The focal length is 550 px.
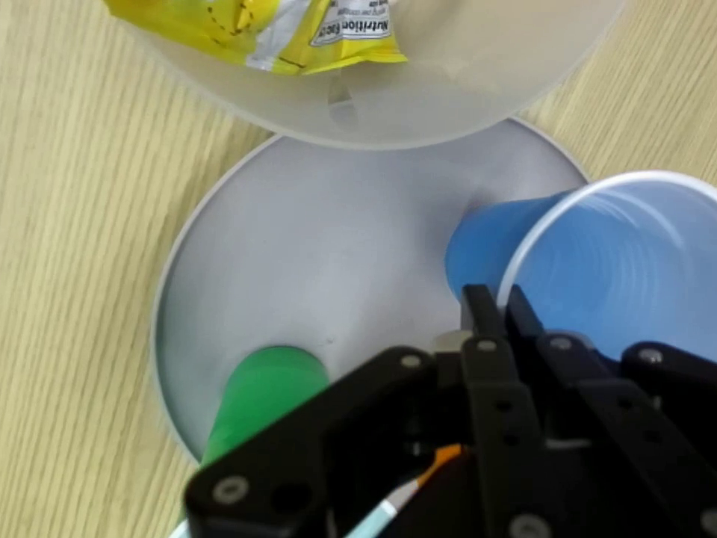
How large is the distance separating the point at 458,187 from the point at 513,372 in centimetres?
19.1

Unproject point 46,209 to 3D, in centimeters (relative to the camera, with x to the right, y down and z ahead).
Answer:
(-14.2, -2.7, 26.0)

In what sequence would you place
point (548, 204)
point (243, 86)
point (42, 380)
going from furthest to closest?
1. point (42, 380)
2. point (243, 86)
3. point (548, 204)

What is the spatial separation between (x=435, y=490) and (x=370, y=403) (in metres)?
0.02

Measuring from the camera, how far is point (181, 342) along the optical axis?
0.29 meters

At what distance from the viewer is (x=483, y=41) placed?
0.25 m

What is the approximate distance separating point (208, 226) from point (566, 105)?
20.0 cm

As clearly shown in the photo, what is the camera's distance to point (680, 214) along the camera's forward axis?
0.17m

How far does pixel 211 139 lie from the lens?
262 millimetres

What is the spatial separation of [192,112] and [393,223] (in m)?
0.11

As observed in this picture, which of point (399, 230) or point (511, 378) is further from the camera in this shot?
point (399, 230)

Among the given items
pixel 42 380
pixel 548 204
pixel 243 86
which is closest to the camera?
pixel 548 204

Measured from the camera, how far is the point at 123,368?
0.962 ft

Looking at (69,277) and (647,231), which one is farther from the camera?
(69,277)

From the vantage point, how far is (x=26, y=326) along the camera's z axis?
0.906 ft

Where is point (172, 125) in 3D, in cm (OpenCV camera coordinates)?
(-8.5, -6.6, 25.7)

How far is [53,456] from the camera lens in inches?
11.92

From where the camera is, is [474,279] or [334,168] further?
[334,168]

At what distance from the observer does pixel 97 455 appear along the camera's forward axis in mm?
308

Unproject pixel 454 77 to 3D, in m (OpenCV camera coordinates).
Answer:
(0.044, -0.087, 0.245)

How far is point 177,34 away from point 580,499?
0.17m

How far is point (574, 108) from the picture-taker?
0.29 meters

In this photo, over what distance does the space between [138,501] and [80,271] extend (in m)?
0.14
